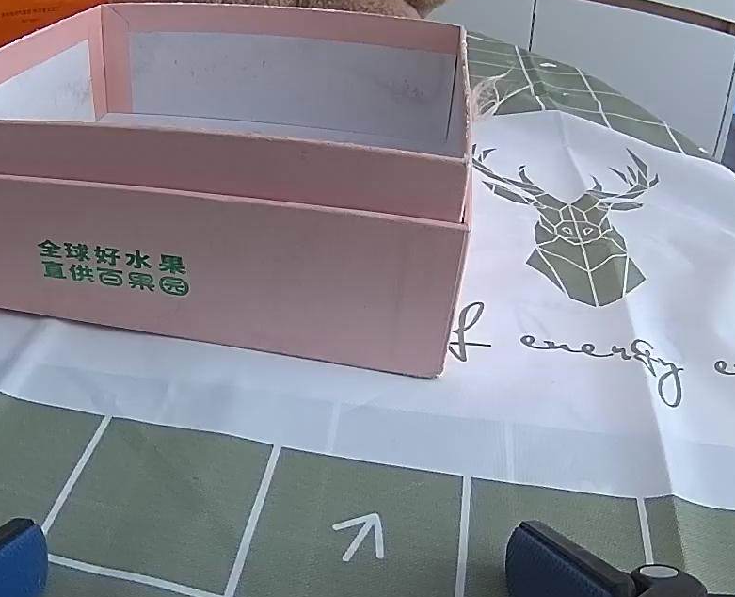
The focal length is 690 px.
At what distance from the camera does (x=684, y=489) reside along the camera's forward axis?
0.572 ft

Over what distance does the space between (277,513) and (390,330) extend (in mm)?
62

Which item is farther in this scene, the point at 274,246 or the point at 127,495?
the point at 274,246

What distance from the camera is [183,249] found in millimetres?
190

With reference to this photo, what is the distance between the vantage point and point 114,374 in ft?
0.637

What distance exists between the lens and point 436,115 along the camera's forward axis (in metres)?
0.352

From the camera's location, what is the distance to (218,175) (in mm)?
179

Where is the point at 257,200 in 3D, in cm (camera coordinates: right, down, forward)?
(-2.8, -2.6, 18.0)

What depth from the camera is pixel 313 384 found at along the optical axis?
0.653 ft

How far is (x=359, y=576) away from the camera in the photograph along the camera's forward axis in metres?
0.146

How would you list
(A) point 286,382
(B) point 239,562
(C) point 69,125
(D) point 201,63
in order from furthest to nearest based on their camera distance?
(D) point 201,63 → (A) point 286,382 → (C) point 69,125 → (B) point 239,562

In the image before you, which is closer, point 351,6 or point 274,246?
point 274,246

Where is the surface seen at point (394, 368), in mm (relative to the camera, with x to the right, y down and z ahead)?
(8, 20, 204)

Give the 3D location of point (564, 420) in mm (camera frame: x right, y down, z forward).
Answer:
(57, 34, 194)

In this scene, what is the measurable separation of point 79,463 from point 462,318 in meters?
0.130

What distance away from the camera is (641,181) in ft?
1.145

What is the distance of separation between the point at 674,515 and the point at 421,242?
0.098 m

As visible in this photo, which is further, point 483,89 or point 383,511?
point 483,89

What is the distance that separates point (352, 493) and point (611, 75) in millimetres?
1268

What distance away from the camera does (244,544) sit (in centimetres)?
15.0

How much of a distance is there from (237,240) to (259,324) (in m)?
0.028

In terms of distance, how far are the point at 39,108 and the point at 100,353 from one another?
15.3 centimetres

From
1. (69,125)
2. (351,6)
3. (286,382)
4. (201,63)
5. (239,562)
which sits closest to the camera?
(239,562)
